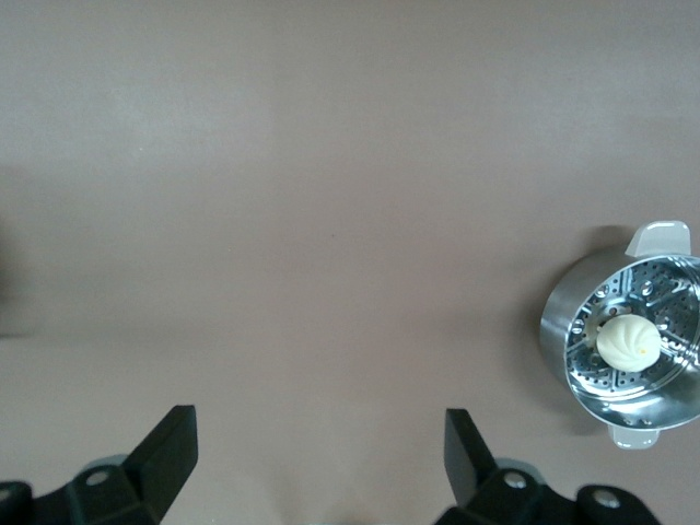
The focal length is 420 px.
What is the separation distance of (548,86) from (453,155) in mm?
145

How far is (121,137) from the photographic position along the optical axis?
1.804 ft

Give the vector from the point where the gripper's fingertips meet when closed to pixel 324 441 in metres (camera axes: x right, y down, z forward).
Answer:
(-0.033, 0.214, 0.487)

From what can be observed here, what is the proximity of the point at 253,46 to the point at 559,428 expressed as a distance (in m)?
0.694

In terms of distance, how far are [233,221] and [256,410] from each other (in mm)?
288

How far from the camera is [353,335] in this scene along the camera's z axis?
610mm

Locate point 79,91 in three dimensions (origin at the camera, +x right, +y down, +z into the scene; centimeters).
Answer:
(-35.1, -22.2, 53.7)

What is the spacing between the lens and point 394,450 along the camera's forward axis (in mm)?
654

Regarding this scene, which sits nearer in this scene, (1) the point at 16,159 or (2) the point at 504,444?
(1) the point at 16,159

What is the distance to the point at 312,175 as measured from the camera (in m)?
0.559

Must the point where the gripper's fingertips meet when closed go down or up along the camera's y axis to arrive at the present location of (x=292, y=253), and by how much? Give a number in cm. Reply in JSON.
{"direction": "up", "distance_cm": 7.5}

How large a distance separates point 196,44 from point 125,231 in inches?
10.37

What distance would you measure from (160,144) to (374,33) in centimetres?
30.9

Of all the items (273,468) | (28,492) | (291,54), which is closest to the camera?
(28,492)

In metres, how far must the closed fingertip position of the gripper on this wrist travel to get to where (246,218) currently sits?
0.447

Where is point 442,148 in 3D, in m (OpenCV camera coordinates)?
(0.117, -0.151, 0.550)

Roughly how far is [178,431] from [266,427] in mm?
554

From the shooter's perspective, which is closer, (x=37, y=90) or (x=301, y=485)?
(x=37, y=90)

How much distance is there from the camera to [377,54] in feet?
1.721

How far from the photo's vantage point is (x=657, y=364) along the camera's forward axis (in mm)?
604

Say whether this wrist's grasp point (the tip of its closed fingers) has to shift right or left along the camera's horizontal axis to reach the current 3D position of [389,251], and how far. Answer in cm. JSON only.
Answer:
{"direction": "right", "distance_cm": 6.2}

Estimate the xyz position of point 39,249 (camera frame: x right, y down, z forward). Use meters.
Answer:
(-0.437, -0.020, 0.585)

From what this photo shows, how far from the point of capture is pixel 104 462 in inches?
26.08

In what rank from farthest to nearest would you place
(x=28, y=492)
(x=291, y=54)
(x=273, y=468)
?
1. (x=273, y=468)
2. (x=291, y=54)
3. (x=28, y=492)

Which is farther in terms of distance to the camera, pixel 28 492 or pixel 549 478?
pixel 549 478

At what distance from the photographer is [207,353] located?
619 mm

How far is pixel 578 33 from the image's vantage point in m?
0.518
